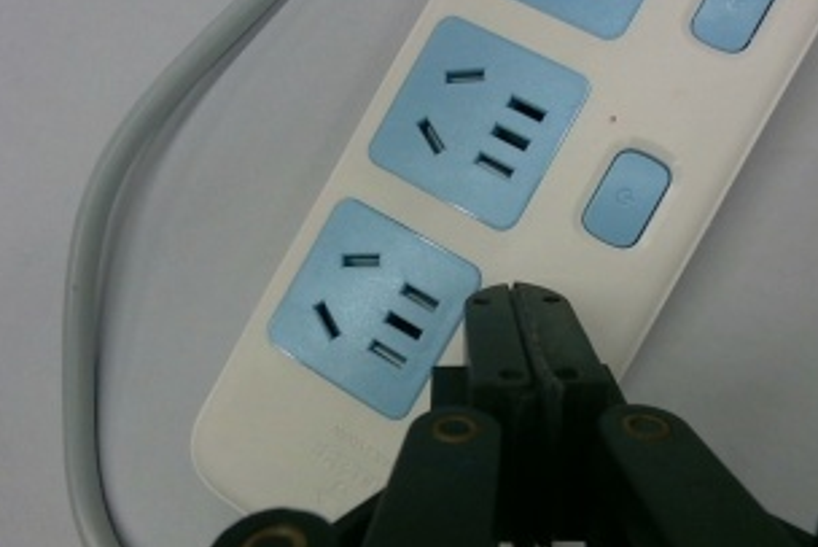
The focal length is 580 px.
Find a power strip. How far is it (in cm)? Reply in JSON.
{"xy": [501, 144], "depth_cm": 11.4}
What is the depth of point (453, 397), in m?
0.09
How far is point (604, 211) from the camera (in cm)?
11.0
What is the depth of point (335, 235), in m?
0.12
